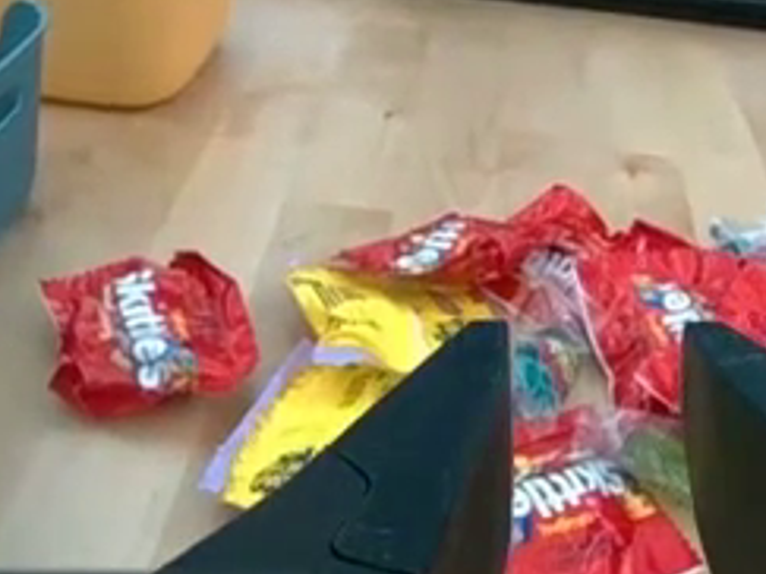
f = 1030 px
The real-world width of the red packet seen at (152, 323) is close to 6 centimetres.
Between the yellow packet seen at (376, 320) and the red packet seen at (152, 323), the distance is 8 centimetres.
